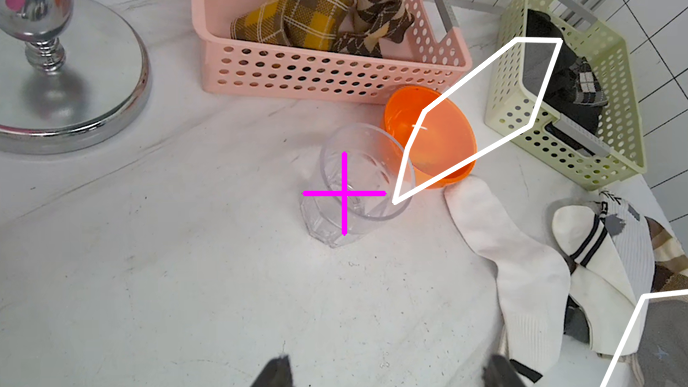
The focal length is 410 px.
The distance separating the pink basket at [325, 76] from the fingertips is 349 mm.
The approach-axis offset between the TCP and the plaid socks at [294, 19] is 382 mm.
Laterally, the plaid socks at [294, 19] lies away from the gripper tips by 83 mm to the left.
